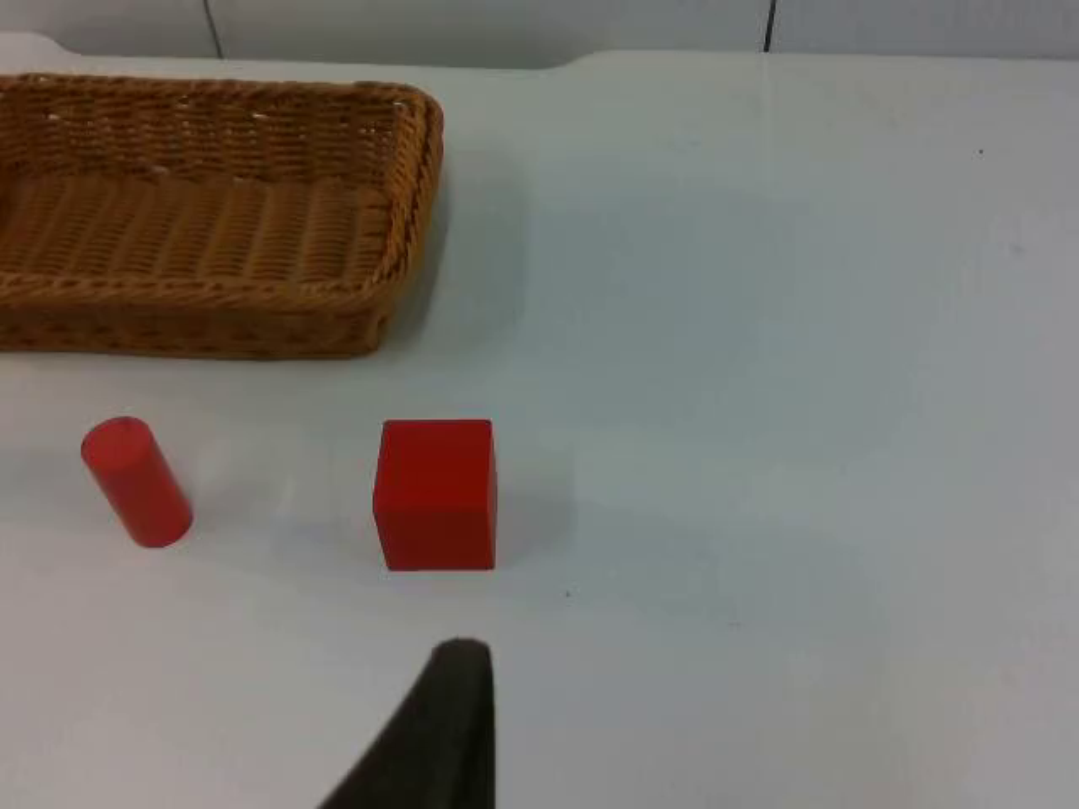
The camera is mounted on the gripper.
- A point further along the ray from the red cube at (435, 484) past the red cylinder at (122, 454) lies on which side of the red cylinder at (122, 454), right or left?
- left
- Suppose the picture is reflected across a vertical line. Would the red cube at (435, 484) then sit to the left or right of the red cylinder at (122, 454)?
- left
